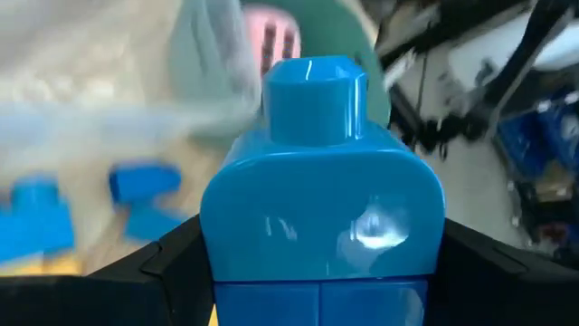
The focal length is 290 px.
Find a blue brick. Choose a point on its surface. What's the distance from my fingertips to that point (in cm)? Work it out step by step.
Where the fingertips would meet: pixel (318, 217), depth ~ 11.0 cm
Blue brick: pixel (321, 199), depth ~ 7.4 cm
Forward = object depth - fingertip depth = 7.4 - 11.0 = -3.6 cm
Right of the fingertips ~ -0.2 cm
Down from the fingertips ~ -1.1 cm
Distance = sqrt(forward**2 + right**2 + down**2) = sqrt((-3.6)**2 + (-0.2)**2 + (-1.1)**2) = 3.8 cm
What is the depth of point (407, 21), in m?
0.563
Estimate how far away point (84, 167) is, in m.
0.255
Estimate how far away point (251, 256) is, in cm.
7.8
